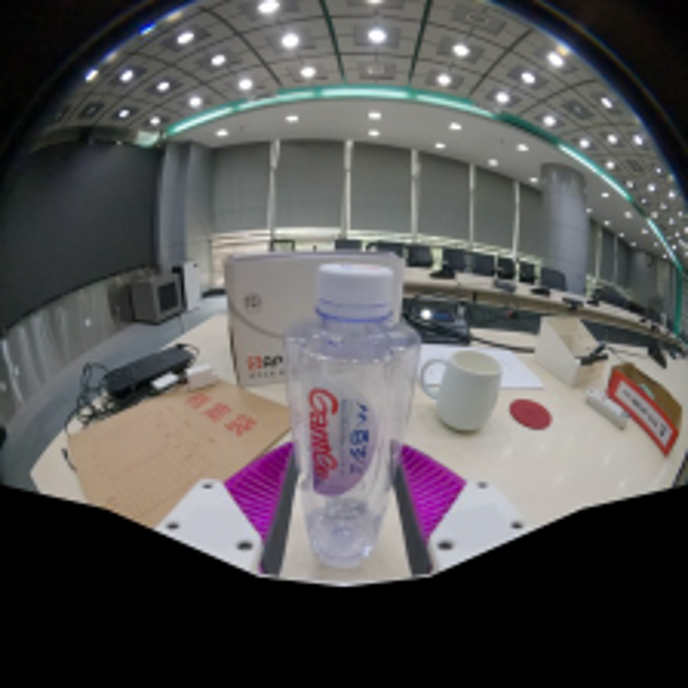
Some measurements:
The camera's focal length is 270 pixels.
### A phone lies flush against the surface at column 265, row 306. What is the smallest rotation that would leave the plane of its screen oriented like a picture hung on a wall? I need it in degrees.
about 0°

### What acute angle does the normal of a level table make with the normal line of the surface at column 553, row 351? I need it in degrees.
about 88°

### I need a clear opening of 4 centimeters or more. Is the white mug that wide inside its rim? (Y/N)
Y

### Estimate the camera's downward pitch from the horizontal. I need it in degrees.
about 22°

